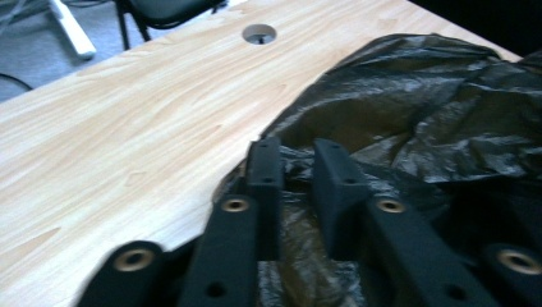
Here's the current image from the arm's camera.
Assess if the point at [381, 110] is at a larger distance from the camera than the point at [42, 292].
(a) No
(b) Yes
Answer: a
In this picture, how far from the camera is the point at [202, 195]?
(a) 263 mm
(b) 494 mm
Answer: a
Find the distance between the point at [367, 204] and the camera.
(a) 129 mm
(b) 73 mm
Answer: b
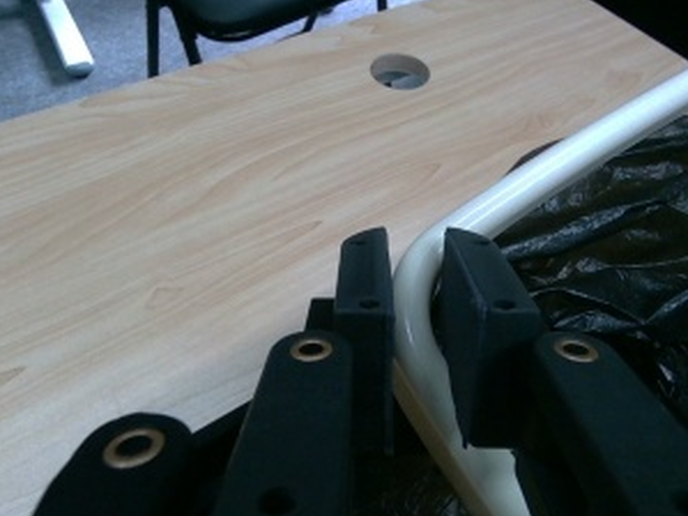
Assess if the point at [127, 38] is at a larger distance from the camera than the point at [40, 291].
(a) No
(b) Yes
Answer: b
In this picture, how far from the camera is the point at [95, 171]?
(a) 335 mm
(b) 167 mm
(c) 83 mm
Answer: a
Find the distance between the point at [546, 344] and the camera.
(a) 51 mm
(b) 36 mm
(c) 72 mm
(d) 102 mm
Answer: c
